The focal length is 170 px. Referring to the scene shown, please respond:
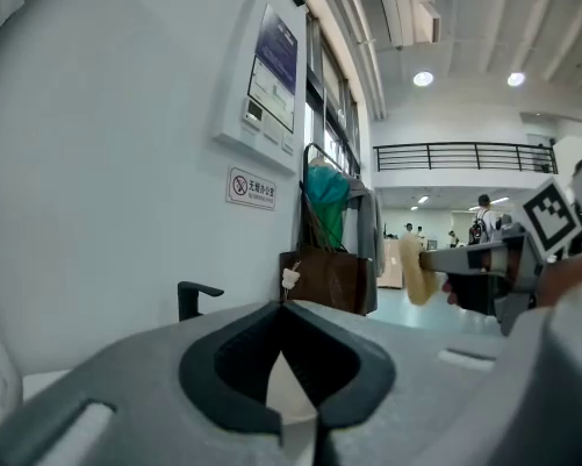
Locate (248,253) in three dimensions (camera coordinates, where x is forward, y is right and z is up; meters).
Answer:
(0.593, -0.148, -0.073)

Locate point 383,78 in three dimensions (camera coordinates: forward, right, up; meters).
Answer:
(3.681, 2.796, 4.414)

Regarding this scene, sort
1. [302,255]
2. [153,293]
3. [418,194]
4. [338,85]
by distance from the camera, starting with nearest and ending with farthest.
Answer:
1. [153,293]
2. [302,255]
3. [338,85]
4. [418,194]

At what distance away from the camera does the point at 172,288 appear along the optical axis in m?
0.368

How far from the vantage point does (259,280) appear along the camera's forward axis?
25.85 inches

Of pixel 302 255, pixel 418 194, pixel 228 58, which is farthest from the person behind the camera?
pixel 418 194

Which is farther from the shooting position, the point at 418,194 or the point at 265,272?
the point at 418,194

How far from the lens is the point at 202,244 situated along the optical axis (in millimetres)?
439

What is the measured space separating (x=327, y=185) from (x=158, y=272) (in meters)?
0.801

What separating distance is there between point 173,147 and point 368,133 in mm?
4818

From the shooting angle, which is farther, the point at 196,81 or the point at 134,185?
the point at 196,81

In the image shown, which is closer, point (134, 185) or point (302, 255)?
point (134, 185)

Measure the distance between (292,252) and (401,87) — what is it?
21.358ft

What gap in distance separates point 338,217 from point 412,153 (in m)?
5.212

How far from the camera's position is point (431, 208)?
207.21 inches

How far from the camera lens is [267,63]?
511 millimetres

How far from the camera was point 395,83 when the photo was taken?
3.771m

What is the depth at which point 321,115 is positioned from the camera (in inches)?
68.50

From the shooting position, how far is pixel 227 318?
0.266 ft

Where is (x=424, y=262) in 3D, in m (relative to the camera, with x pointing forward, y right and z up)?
(0.196, 0.170, -0.040)

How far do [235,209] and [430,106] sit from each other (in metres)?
6.628

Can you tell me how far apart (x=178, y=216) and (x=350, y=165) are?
3.363 m

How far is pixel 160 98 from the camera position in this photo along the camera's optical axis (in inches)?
10.82
